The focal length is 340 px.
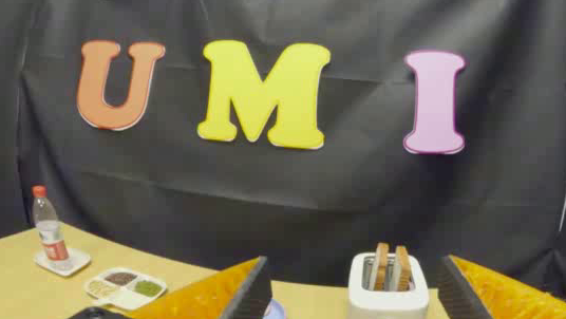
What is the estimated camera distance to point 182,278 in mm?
738

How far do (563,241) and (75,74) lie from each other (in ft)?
5.20

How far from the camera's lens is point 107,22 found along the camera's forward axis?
0.92 metres

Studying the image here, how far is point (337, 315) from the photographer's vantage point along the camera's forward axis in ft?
2.04

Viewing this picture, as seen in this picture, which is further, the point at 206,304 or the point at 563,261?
the point at 563,261

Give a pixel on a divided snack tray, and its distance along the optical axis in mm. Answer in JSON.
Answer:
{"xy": [125, 286], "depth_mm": 623}

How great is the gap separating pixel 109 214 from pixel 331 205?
2.246ft

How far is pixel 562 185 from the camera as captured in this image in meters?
0.69

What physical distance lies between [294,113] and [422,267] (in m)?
0.59

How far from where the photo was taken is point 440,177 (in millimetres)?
804

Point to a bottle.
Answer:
(49, 230)

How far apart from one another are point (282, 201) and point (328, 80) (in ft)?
1.22

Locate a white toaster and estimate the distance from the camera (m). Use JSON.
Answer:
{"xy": [387, 315], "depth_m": 0.408}

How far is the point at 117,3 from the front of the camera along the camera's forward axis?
0.91 metres

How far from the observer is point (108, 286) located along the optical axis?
1.978ft

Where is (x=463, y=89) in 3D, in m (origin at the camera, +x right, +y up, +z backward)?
(0.451, 0.197, -0.756)

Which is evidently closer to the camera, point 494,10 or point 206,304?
point 206,304

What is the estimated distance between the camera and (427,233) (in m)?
0.83

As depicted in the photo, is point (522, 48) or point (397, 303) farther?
point (522, 48)

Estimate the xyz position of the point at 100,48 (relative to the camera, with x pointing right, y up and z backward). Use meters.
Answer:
(-0.614, 0.368, -0.928)
